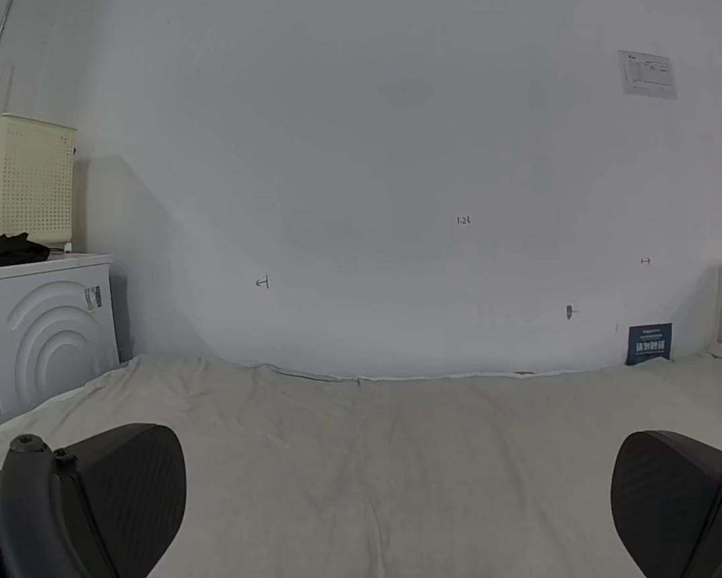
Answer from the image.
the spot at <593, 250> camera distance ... 104 cm
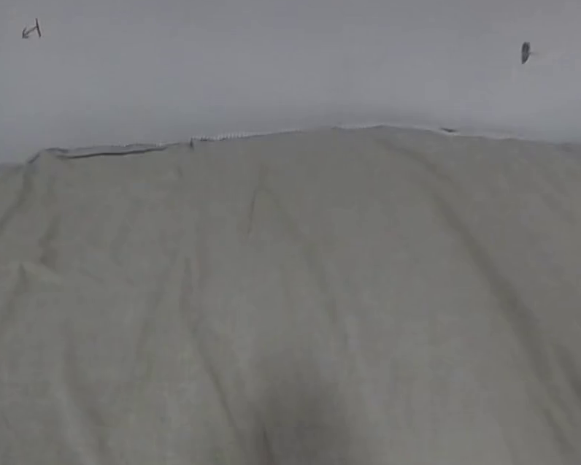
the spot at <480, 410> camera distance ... 23 cm
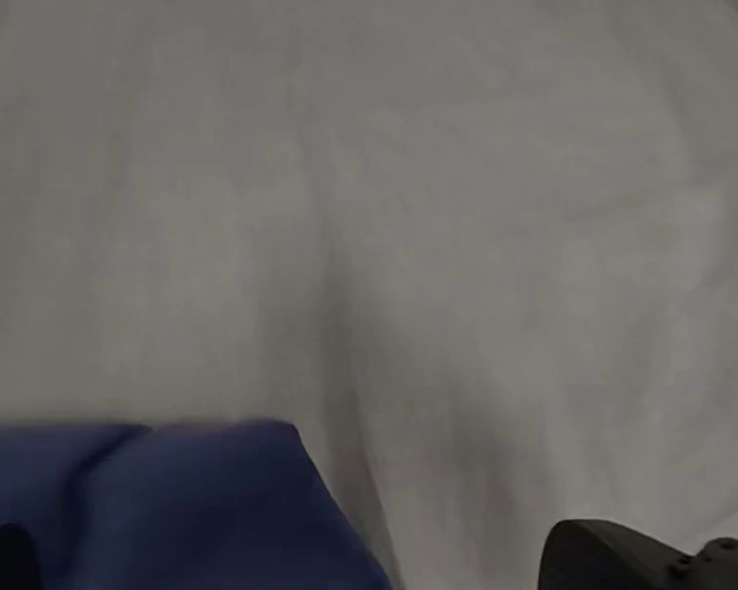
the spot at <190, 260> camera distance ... 20 cm
